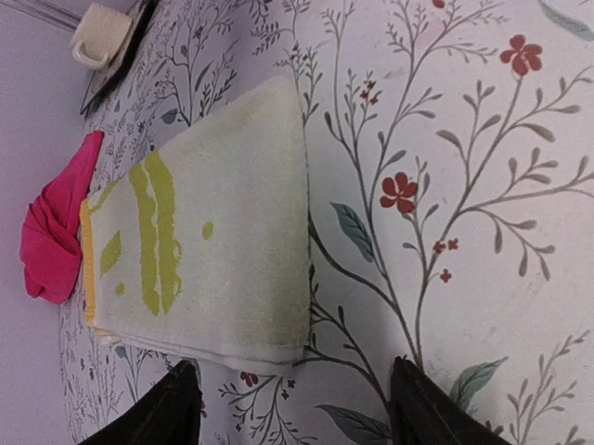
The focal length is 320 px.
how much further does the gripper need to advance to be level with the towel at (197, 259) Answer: 6.6 cm
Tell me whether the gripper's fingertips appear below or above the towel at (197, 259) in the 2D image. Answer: below
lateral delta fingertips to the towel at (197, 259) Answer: left by 4.9 cm
